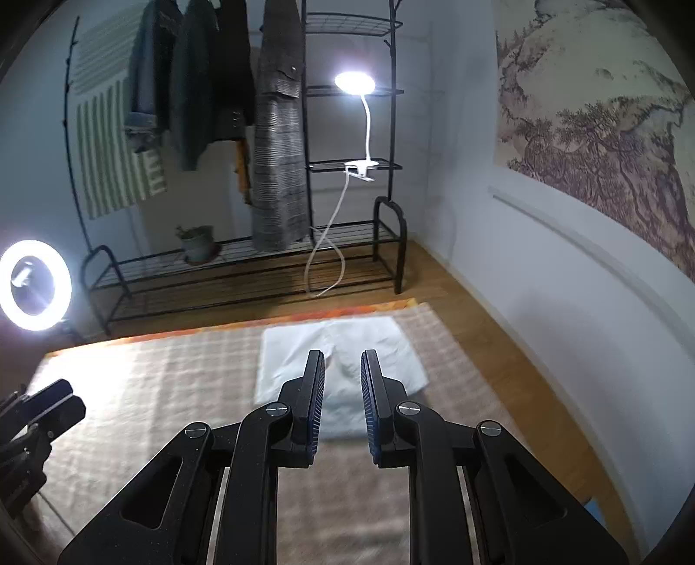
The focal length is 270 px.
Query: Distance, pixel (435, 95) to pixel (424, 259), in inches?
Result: Looks like 36.4 in.
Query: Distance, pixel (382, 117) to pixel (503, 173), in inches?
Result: Looks like 27.6 in.
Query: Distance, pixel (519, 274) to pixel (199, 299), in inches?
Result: Looks like 54.4 in.
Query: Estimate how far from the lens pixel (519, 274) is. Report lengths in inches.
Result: About 33.7 in from the camera.
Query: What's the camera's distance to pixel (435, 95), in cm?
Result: 106.4 cm or so.
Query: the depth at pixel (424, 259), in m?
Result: It's about 1.448 m away.
